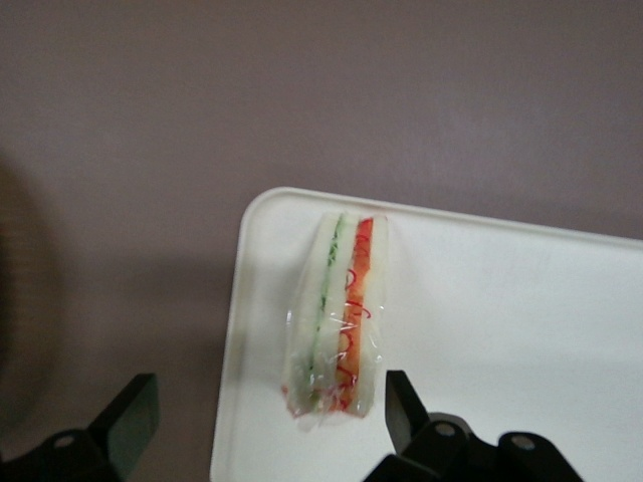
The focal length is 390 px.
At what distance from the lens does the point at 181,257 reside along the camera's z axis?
307 mm

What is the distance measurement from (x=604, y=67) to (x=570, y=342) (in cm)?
20.3

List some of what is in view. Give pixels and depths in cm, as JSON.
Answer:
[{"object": "tray", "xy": [501, 332], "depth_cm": 29.7}, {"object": "wrapped sandwich", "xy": [337, 315], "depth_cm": 24.7}]

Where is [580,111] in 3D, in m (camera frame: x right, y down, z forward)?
(0.187, -0.098, 0.283)

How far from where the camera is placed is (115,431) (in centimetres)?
11.2

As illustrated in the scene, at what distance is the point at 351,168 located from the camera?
0.29m

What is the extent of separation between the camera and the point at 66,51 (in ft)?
0.98

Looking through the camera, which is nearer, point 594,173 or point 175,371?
point 594,173

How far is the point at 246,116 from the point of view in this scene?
0.30 m

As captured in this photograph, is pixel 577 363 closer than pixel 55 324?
Yes

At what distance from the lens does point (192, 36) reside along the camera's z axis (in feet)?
0.96

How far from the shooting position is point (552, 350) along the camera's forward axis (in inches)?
11.65

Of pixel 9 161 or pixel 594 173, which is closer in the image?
pixel 594 173

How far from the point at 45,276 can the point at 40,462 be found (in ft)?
0.89

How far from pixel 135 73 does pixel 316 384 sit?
0.27m

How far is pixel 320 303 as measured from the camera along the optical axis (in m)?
0.26

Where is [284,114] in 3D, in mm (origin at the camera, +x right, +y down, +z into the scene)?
(-30, -99, 294)

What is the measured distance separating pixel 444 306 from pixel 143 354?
24.4 centimetres
